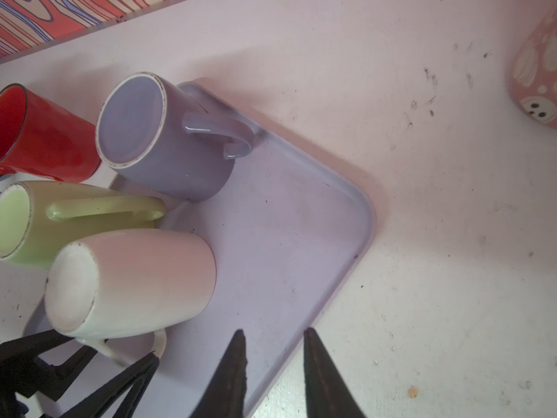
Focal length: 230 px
Which half of the photo should I crop off to keep the red mug at (x=37, y=140), right or left?
Right.

In a 1x2 grid whose cells are indexed by decreasing x, which cell contains the white mug at (x=129, y=282), column 1 or column 0?
Column 1.

After the wrist spins the camera 180 degrees about its viewing axis, where does the red mug at (x=37, y=140) appear, left or right?
Right.

